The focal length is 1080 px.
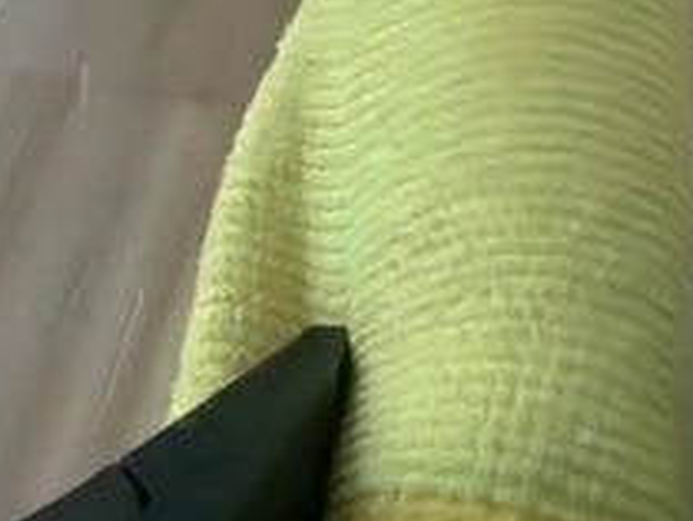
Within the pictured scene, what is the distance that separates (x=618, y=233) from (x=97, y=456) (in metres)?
0.064

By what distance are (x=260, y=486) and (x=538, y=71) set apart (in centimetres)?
5.3

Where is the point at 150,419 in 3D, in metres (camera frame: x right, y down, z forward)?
(-0.022, 0.018, 0.126)

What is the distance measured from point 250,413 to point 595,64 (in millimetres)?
50

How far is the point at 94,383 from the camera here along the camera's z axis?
13.0 centimetres

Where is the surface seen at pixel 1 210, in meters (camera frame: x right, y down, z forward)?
(-0.044, -0.007, 0.144)

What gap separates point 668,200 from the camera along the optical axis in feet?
0.339

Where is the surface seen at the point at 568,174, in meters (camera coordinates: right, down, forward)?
(0.021, -0.008, 0.101)

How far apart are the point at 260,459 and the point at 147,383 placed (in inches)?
2.10

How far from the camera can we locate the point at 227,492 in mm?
72

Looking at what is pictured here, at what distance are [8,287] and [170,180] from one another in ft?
0.078

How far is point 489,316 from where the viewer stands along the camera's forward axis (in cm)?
9.7

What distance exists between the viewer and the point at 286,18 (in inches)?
6.02

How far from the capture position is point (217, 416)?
8.5 centimetres

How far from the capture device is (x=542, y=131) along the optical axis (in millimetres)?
103

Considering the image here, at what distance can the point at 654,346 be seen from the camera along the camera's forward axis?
0.317ft

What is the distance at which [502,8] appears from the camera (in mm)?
109
